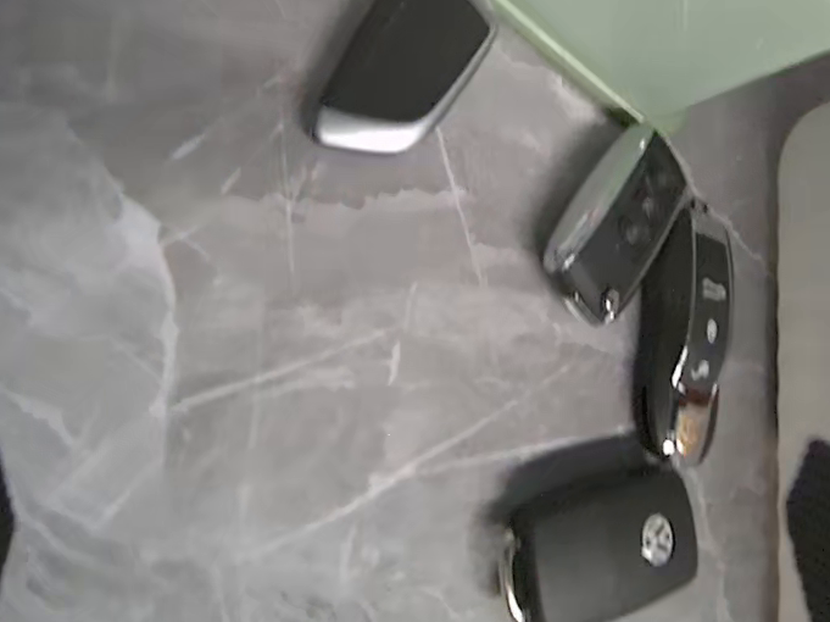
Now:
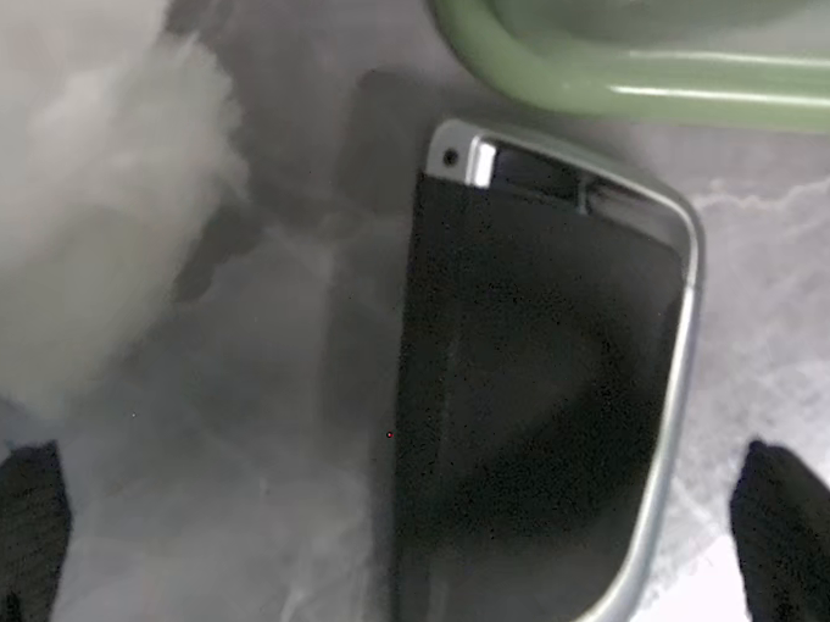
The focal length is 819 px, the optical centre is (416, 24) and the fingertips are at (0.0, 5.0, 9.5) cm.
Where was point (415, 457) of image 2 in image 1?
[365, 38]
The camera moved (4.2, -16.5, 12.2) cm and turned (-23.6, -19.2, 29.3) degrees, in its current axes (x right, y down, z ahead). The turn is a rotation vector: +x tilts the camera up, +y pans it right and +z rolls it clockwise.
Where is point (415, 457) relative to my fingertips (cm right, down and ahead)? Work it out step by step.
Match in image 1: (365, 38)
Lens distortion: small
Corrected for the turn = (365, 38) rotated by (23.6, 19.2, -29.3) degrees = (565, -359)
Disparity in y = -359 - 457 = -816 px
Pixels from centre = -359 - 24 = -383 px
Depth = (focal length * move down - pixels from centre * move ahead) / disparity = (819 * (-16.5) - (-383) * 12.2) / (-816) = (-13513.5 - (-4672.6)) / (-816) = -8840.9 / (-816) = 10.8 cm
Right of the camera: about 0.0 cm
Down from the camera: about 5.4 cm
Offset = (right, down, depth) - fingertips = (0.0, 5.4, 10.8) - (0.0, 5.0, 9.5) = (0.0, 0.4, 1.3) cm
Between the fingers? maybe
